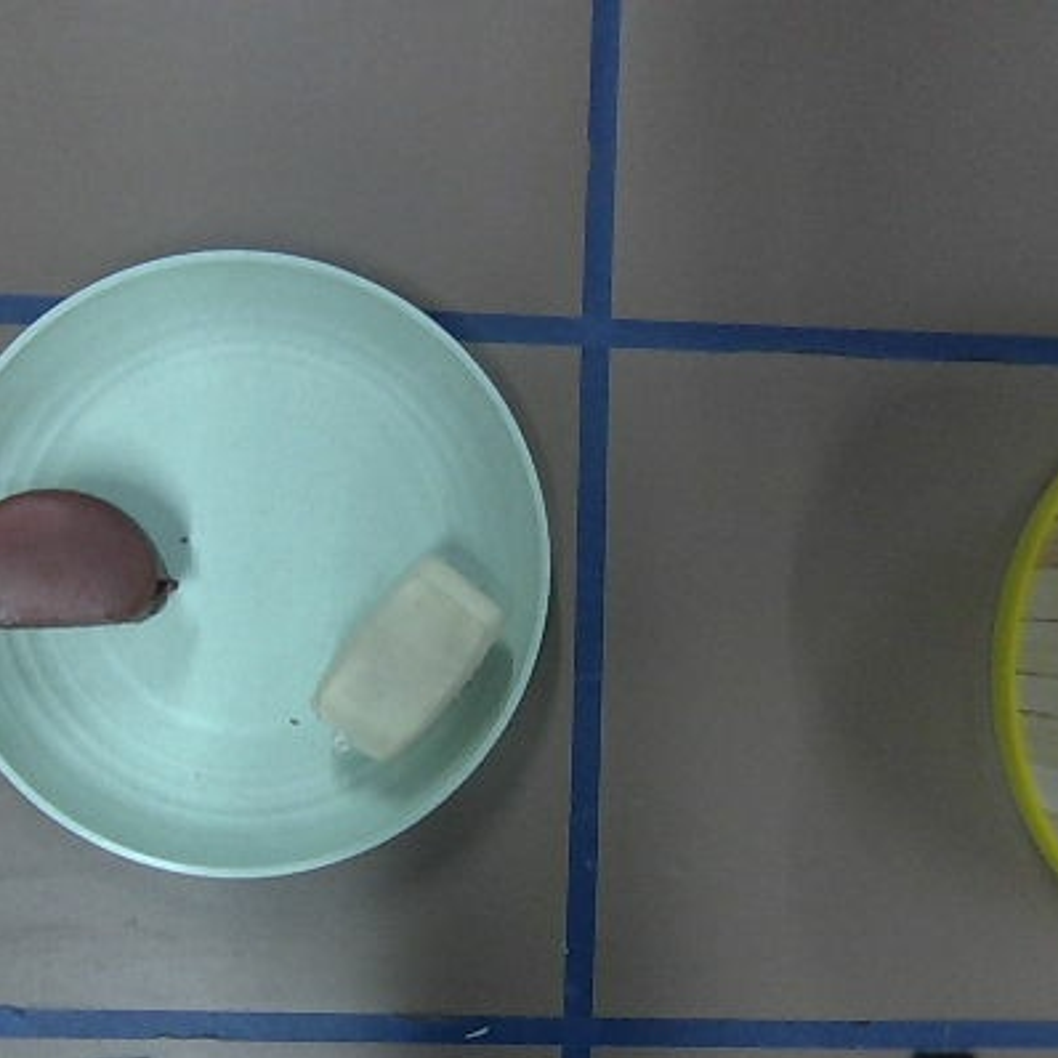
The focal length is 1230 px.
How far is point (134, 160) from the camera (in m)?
0.414
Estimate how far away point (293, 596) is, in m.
0.416
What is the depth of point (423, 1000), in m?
0.423
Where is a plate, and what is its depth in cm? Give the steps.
Pixel: (304, 439)
Edges: (236, 251), (236, 875)
Apparent size = 875 - 251 = 624 px
Actual size: about 20.0 cm
Distance from the camera = focal length * actual size / apparent size = 1230 * 20.0 / 624 = 39.4 cm
